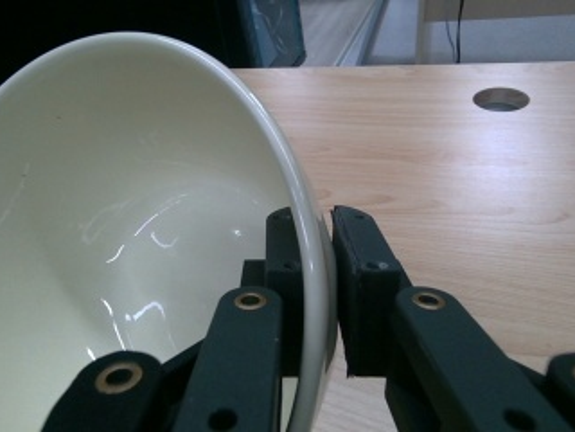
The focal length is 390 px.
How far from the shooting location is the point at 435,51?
151.5 cm

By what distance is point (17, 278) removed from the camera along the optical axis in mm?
160

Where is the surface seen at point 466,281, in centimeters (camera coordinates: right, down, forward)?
(11.0, 4.0, 24.0)

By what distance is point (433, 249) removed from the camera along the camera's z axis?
262mm

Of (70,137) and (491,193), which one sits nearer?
(70,137)

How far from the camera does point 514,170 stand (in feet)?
1.003

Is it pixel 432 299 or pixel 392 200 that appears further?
pixel 392 200

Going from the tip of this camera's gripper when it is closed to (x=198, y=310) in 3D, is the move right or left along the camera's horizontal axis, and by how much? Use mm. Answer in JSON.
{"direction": "left", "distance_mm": 44}

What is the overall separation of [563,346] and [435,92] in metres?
0.291

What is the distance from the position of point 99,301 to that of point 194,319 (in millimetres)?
46

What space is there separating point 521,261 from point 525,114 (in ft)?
0.600

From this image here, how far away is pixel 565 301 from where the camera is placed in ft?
0.722

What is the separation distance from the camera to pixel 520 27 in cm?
200.9

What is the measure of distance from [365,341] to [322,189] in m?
0.256

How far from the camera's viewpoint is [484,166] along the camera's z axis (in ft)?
1.031

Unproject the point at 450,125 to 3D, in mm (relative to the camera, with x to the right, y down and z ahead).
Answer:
(152, -85, 365)

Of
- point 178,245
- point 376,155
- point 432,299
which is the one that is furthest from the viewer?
point 376,155

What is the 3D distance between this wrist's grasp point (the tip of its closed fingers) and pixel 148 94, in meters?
0.076

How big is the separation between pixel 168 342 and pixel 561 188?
287 mm

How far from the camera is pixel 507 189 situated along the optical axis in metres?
0.291

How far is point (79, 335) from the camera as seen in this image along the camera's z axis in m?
0.165

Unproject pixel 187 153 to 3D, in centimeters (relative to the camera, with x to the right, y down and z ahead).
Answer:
(-3.9, -2.5, 15.4)

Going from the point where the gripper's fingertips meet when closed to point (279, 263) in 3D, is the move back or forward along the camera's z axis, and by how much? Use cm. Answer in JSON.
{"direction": "back", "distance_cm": 3.5}

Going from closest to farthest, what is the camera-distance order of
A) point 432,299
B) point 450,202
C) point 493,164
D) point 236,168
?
point 432,299 < point 236,168 < point 450,202 < point 493,164

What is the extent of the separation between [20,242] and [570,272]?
289 millimetres

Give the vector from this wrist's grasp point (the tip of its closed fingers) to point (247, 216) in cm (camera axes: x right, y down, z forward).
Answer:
(-2.3, -0.6, 3.7)

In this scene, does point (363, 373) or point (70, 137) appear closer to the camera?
point (363, 373)
